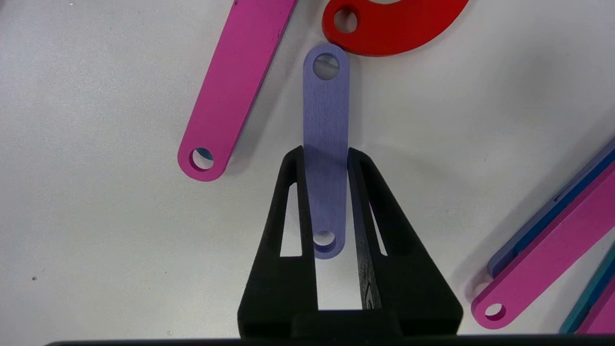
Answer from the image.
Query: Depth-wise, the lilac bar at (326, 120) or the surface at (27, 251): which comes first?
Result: It looks like the lilac bar at (326, 120) is nearer.
